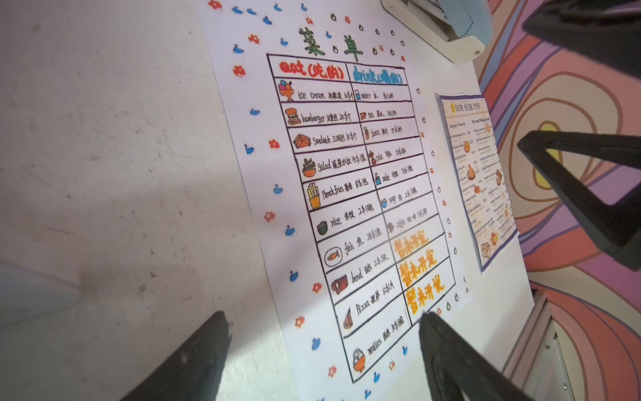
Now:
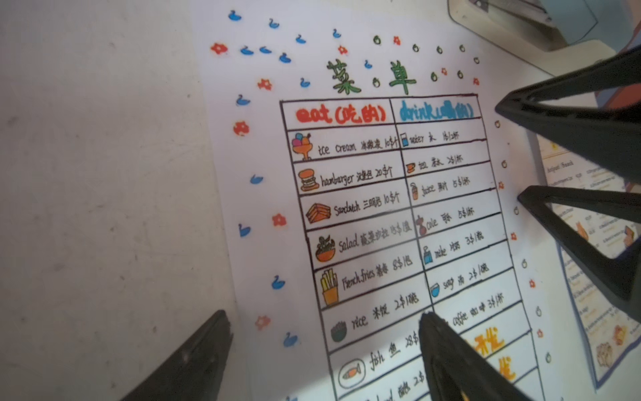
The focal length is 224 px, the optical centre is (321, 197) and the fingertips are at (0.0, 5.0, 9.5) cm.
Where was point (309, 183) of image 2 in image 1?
[293, 119]
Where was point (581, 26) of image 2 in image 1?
[464, 24]
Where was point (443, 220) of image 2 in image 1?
[386, 155]
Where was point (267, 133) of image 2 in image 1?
[259, 77]
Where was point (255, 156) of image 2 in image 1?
[252, 94]
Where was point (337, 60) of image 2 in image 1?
[306, 28]
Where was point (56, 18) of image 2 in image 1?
out of view
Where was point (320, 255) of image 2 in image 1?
[305, 172]
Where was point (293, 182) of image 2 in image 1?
[282, 117]
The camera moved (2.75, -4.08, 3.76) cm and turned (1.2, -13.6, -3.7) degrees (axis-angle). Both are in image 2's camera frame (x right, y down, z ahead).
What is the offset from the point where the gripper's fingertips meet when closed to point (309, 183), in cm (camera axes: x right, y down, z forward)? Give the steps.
Same point in image 1: (293, 119)
Lens distortion: small, but non-square pixels can throw off triangulation
Estimated depth ≈ 11.9 cm
Right of the camera = (x - centre x) · depth / focal length = (309 - 321) · 11.9 / 224 = -0.6 cm
Down from the camera = (y - centre y) · depth / focal length = (183 - 197) · 11.9 / 224 = -0.7 cm
Offset = (right, down, depth) - fingertips = (-0.6, -0.7, 11.9) - (0.0, 5.0, 9.5) = (-0.6, -5.7, 2.4) cm
Between the fingers? no
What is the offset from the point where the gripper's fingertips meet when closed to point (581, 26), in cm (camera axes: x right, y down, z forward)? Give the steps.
Same point in image 1: (464, 24)
Lens distortion: small, but non-square pixels can throw off triangulation
Estimated depth ≈ 16.7 cm
Right of the camera ≈ 19.4 cm
Down from the camera ≈ -12.0 cm
Offset = (right, down, depth) - fingertips = (19.4, -12.0, 16.7) - (0.0, 5.0, 9.5) = (19.4, -17.0, 7.2) cm
Between the fingers? no
